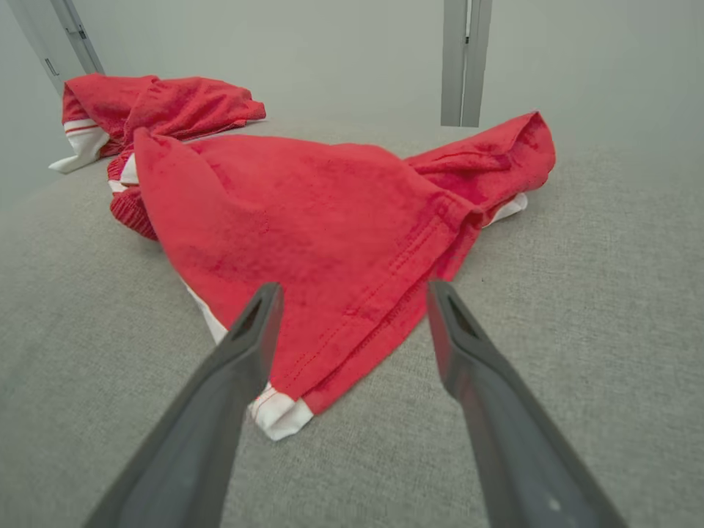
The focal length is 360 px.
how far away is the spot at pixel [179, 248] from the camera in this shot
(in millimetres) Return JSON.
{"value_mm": 203}
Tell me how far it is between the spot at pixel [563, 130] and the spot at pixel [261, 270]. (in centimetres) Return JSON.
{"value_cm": 64.5}
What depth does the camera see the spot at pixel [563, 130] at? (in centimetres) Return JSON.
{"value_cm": 63.1}
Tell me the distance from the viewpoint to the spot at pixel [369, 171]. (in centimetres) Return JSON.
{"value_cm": 22.0}
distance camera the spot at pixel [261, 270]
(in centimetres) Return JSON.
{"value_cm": 19.7}
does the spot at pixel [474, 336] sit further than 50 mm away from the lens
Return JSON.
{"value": true}
